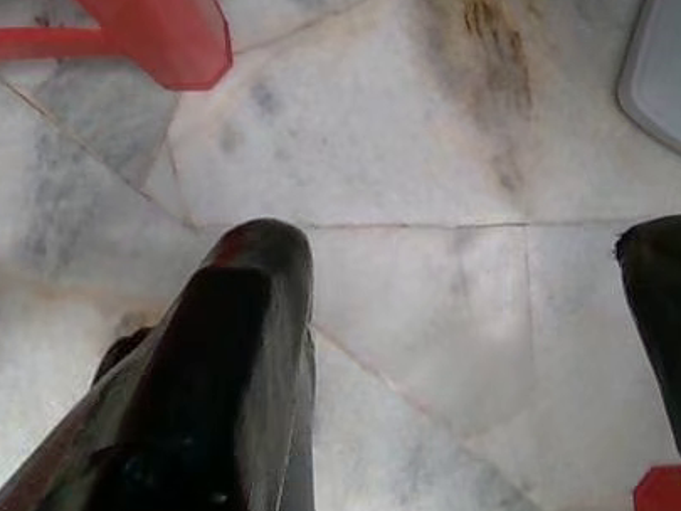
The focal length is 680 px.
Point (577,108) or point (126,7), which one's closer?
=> point (126,7)
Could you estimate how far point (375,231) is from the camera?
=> 629 mm
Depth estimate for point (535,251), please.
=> 642 mm
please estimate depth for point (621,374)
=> 657 mm
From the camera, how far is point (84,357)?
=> 622 mm
